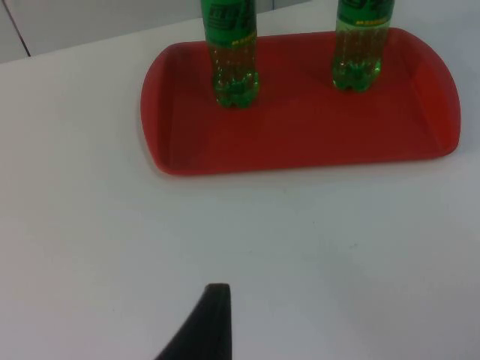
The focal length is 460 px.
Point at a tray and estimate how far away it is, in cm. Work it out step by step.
Pixel: (300, 139)
Opposite edges: (140, 112), (456, 90)
Size in pixels = √((456 - 140)² + (112 - 90)²) = 317 px
Physical size ≈ 37.9 cm
Distance = focal length × physical size / size in pixels = 460 × 37.9 / 317 = 55.0 cm
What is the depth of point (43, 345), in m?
0.405
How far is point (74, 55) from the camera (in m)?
0.689
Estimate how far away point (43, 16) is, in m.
0.660
